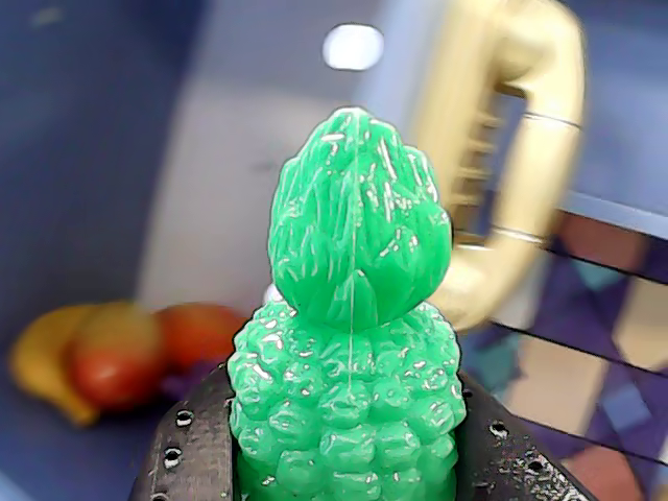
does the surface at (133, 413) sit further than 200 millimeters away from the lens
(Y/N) Y
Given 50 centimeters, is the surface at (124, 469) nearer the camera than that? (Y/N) Y
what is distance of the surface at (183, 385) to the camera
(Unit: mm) Approximately 395 millimeters
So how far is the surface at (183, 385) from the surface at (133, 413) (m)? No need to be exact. Approximately 0.03 meters
